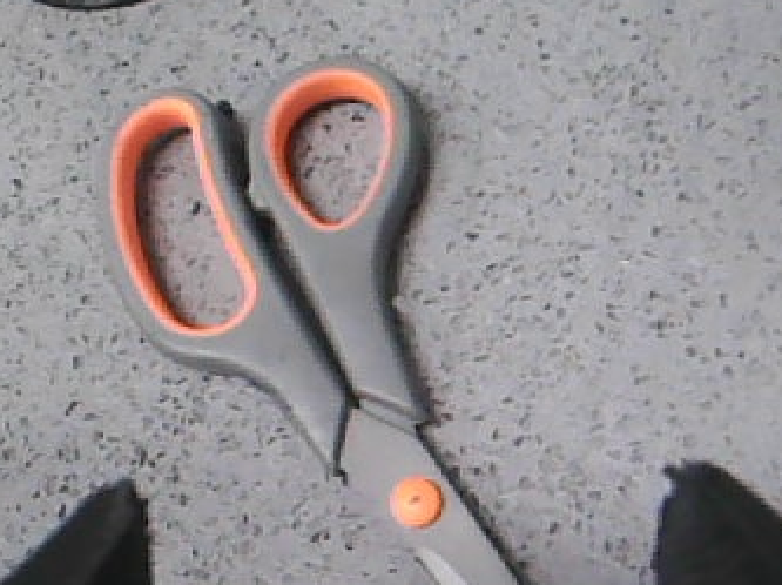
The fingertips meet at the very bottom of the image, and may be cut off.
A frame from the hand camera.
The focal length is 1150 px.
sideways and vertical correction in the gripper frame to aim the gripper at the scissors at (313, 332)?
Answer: Move 2.0 cm left and 3.2 cm down.
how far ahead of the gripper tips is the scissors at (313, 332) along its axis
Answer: Roughly 12.5 cm ahead of the tips.
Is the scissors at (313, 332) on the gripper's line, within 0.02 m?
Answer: no
